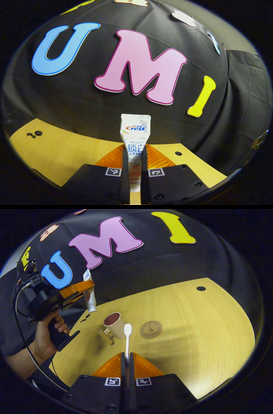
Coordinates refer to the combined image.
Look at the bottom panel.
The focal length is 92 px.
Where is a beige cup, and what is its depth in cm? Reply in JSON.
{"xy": [115, 325], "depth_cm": 31.5}
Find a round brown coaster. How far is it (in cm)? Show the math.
Pixel: (151, 329)
Edge pixels: (139, 333), (162, 326)
Apparent size = √((162 - 139)² + (333 - 326)²) = 24 px
Actual size ≈ 9.0 cm
Distance from the camera = focal length · actual size / apparent size = 92 · 9.0 / 24 = 34.5 cm
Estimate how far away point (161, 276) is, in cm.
48.8
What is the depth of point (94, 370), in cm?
29.7
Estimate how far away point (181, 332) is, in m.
0.254
